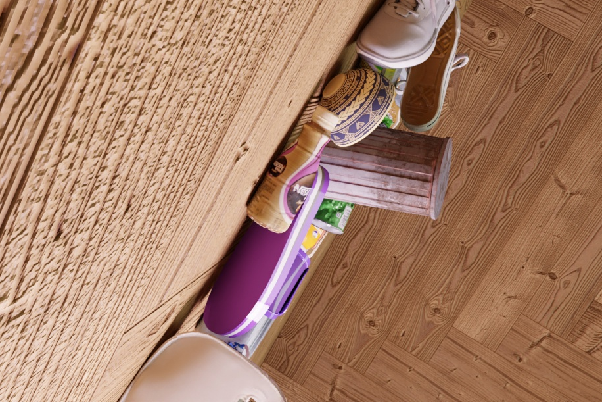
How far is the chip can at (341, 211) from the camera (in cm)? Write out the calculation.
Edges: (391, 107), (326, 231)
Real size across the view ≈ 23.6 cm
Size in the image = √((391 - 326)² + (231 - 107)²) = 140 px
Focal length ≈ 600 px
Distance = focal length · real size / size in the image = 600 · 23.6 / 140 = 101.1 cm
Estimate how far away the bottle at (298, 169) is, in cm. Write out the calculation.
Edges: (327, 109), (261, 227)
Real size across the view ≈ 17.1 cm
Size in the image = √((327 - 261)² + (227 - 109)²) = 135 px
Distance = focal length · real size / size in the image = 600 · 17.1 / 135 = 76.0 cm
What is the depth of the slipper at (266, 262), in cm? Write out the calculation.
Edges: (320, 166), (222, 336)
Real size across the view ≈ 27.1 cm
Size in the image = √((320 - 222)² + (336 - 166)²) = 196 px
Distance = focal length · real size / size in the image = 600 · 27.1 / 196 = 83.0 cm
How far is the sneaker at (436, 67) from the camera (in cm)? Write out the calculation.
Edges: (459, 12), (402, 123)
Real size across the view ≈ 20.2 cm
Size in the image = √((459 - 402)² + (123 - 12)²) = 125 px
Distance = focal length · real size / size in the image = 600 · 20.2 / 125 = 97.0 cm
